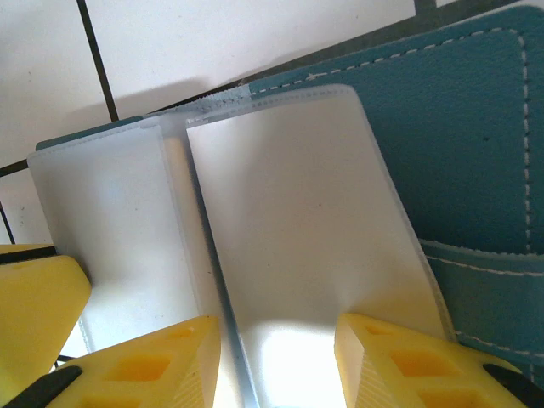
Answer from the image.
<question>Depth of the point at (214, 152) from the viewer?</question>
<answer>roughly 0.085 m</answer>
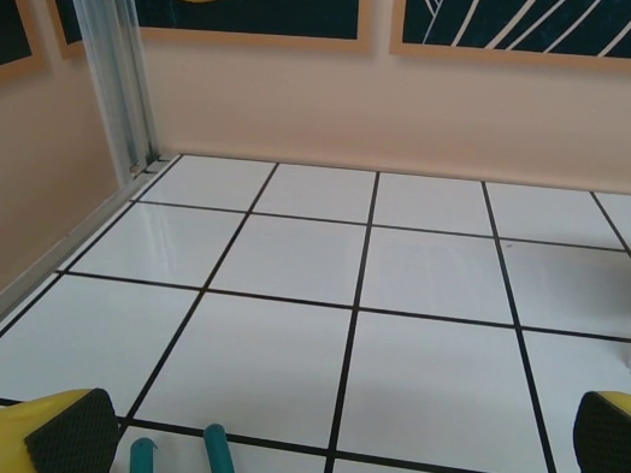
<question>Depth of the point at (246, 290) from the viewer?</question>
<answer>roughly 0.312 m</answer>
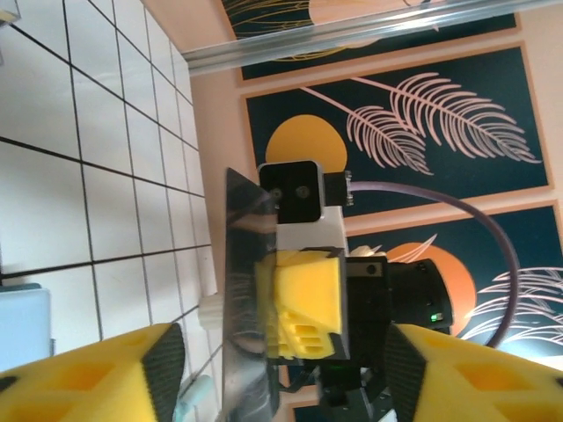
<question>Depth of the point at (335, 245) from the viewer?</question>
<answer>roughly 0.226 m</answer>
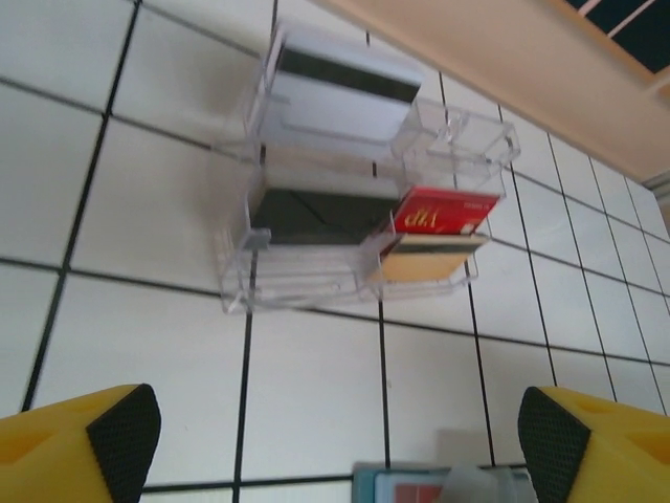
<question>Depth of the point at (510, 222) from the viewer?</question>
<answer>roughly 0.433 m</answer>
